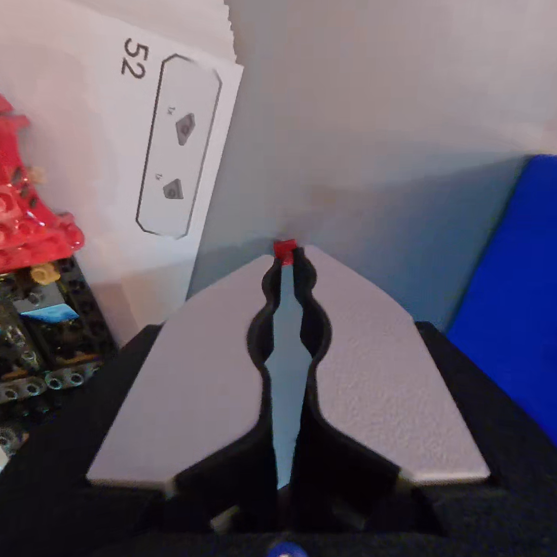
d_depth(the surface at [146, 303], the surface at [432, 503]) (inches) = 4
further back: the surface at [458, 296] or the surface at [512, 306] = surface at [458, 296]
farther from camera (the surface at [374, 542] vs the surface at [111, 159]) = surface at [111, 159]
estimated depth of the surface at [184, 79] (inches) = 5
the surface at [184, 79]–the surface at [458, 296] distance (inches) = 5
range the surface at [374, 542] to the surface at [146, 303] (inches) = 5
